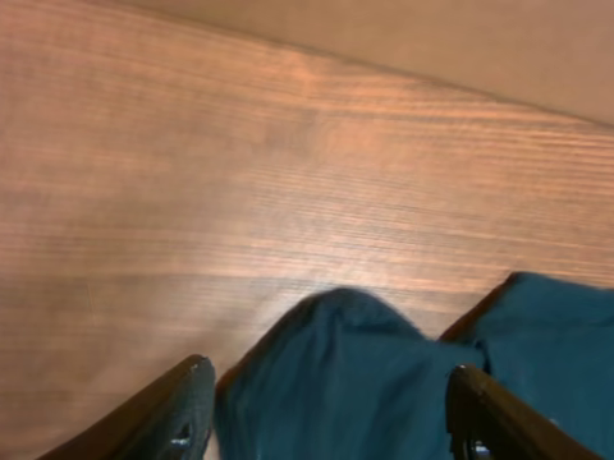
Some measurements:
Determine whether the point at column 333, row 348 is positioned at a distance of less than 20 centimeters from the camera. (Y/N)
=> N
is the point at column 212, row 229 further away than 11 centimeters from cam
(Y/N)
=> Y
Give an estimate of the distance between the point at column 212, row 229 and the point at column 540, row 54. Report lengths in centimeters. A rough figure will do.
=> 26 centimeters
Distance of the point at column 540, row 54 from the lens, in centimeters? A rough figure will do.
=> 28 centimeters
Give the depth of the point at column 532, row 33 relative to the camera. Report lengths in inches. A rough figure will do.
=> 10 inches
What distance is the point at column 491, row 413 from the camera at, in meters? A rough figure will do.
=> 0.07 meters
